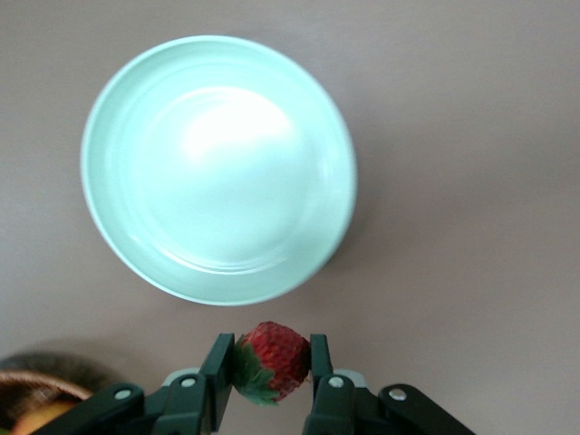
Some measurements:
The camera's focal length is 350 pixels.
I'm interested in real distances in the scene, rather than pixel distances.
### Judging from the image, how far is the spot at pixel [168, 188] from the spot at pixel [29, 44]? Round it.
14 cm

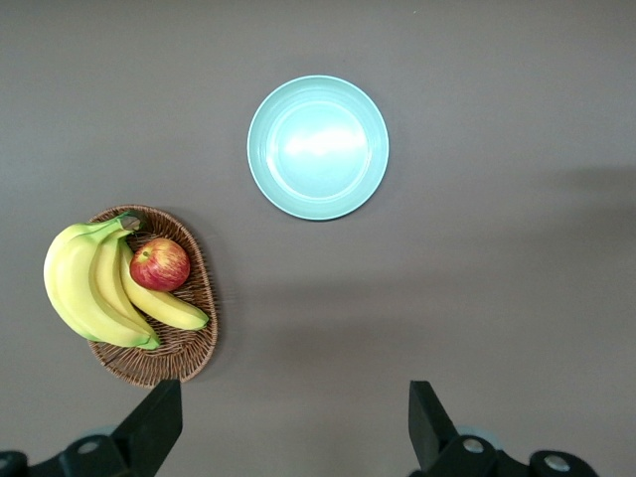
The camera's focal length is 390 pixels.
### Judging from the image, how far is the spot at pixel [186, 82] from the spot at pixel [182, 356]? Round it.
41 cm

